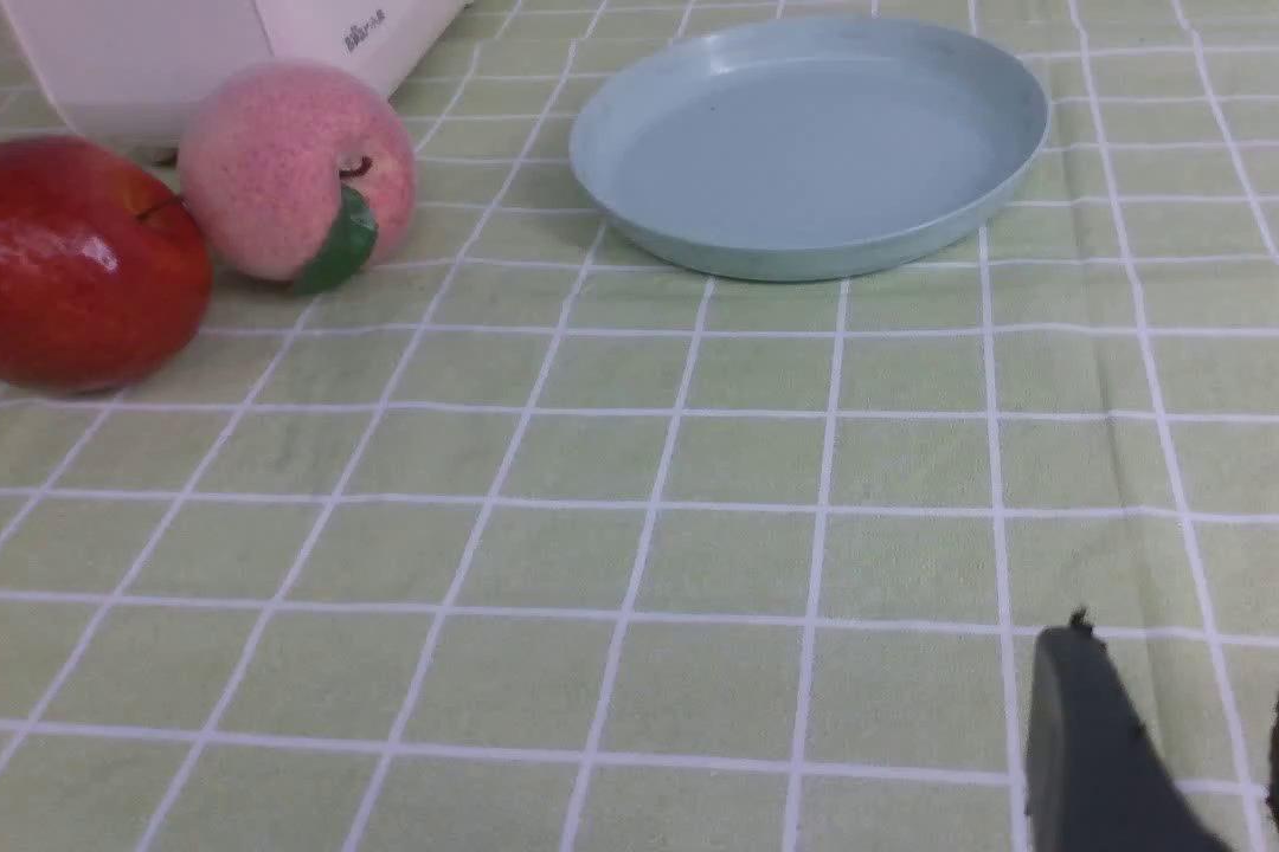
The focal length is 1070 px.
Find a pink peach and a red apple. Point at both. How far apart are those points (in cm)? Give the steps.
Pink peach: at (293, 131), depth: about 35.4 cm
Red apple: at (98, 246), depth: about 32.9 cm
Gap in the image plane: about 6.4 cm
Depth gap = 35.4 - 32.9 = 2.5 cm
Straight-line distance = sqrt(gap in the image plane^2 + depth gap^2) = sqrt(6.4^2 + 2.5^2) = 6.9 cm
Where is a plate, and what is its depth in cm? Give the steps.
Pixel: (803, 149)
Edges: (570, 149), (1039, 149)
Apparent size = 1039 - 570 = 469 px
Actual size: about 18.2 cm
Distance from the camera = focal length * actual size / apparent size = 1070 * 18.2 / 469 = 41.5 cm
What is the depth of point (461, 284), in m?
0.394
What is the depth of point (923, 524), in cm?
29.0
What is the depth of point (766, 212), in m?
0.407
